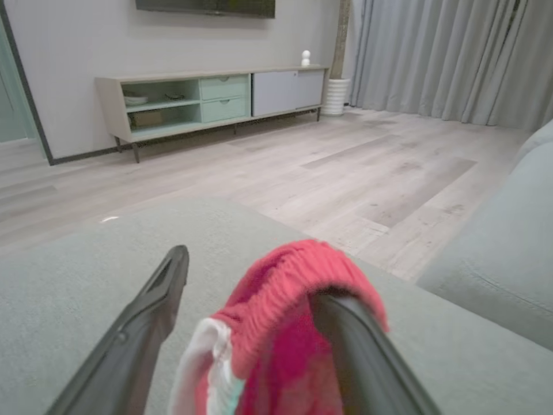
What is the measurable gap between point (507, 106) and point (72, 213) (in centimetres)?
361.8

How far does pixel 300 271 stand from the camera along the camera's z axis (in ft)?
0.28

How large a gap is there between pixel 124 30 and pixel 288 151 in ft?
4.34

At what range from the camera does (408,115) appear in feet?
10.90

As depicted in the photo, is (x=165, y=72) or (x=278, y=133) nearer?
(x=165, y=72)

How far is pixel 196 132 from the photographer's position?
247.2 cm

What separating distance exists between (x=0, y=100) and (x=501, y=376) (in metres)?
3.25

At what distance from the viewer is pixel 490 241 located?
1.603 ft

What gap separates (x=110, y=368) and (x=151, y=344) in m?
0.01

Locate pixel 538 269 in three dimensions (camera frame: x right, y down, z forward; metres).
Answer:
(0.362, 0.086, 0.418)

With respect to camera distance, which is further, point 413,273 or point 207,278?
point 413,273

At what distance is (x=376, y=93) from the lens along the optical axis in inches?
142.16

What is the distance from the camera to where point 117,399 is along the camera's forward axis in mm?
50

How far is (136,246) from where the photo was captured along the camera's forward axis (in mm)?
376

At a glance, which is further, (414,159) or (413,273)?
(414,159)

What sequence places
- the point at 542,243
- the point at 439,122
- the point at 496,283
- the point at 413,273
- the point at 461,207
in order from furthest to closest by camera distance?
the point at 439,122 → the point at 461,207 → the point at 413,273 → the point at 542,243 → the point at 496,283

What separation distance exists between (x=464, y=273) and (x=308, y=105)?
8.470 feet

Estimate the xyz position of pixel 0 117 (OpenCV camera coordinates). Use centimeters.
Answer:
(-230.8, -77.1, 211.7)

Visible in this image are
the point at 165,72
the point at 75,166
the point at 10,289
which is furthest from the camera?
the point at 165,72

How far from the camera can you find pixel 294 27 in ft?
9.15

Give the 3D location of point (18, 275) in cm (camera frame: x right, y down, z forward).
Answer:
(-33.1, 8.6, 31.6)

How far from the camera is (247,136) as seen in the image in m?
2.45

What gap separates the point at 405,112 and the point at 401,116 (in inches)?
10.77
